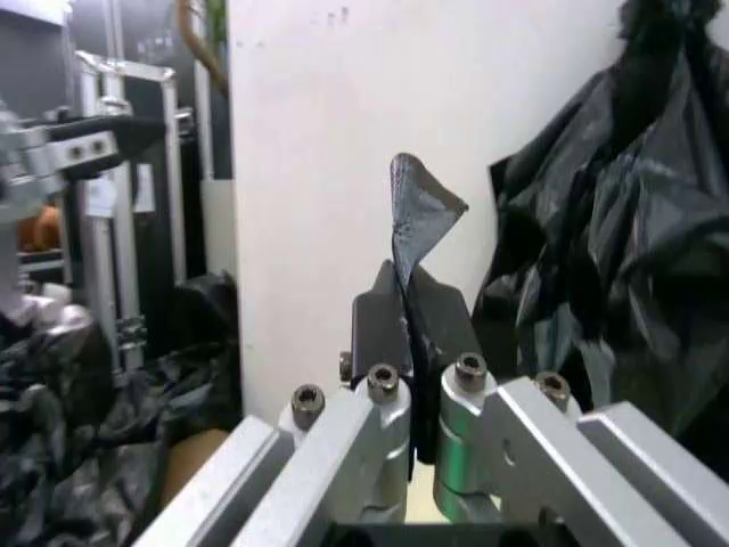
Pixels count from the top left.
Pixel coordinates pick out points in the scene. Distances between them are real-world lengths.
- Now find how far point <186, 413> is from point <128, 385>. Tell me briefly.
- About 0.217 m apart.
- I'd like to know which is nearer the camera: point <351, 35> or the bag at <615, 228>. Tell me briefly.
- Closer: the bag at <615, 228>
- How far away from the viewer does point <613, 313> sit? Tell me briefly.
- Looks like 0.370 m.
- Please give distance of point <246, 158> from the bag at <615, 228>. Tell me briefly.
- Straight line: 0.693 m.
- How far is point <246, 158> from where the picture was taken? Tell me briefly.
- Estimated at 0.810 m.
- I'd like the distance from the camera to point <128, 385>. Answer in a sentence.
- The depth is 0.890 m.
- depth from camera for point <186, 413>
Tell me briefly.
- About 0.789 m.
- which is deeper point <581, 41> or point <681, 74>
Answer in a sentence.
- That's point <581, 41>.
